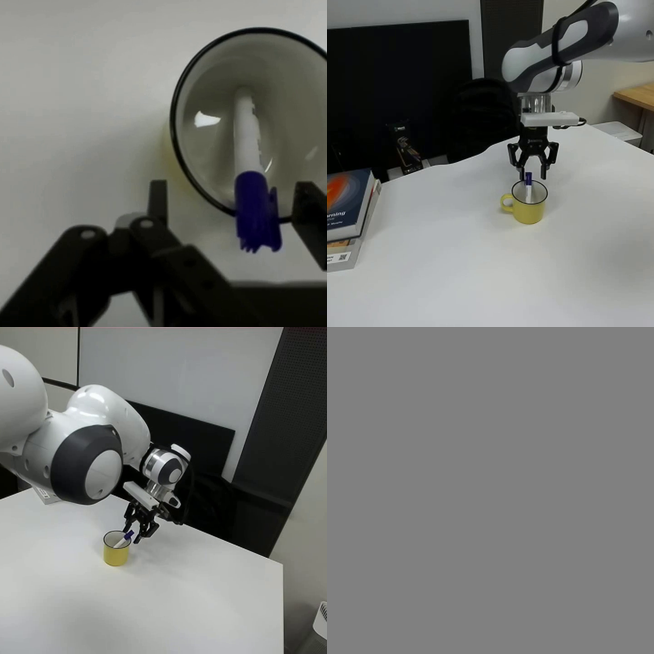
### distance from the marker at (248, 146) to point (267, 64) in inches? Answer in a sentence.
In the real scene, the marker at (248, 146) and point (267, 64) are separated by 2.0 inches, point to point.

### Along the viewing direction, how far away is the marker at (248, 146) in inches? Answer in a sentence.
From the lens, the marker at (248, 146) is about 7.7 inches away.

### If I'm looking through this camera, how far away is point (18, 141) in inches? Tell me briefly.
Point (18, 141) appears at a camera distance of 9.8 inches.

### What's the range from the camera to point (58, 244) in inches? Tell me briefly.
From the lens, point (58, 244) is about 4.4 inches away.

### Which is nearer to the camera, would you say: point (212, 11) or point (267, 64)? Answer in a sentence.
In the comparison between point (212, 11) and point (267, 64), the closer to the camera is point (267, 64).

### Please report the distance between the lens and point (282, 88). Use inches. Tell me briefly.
The distance between the lens and point (282, 88) is 8.7 inches.

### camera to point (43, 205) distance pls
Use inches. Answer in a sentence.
From the look of it, point (43, 205) is 9.8 inches from the camera.

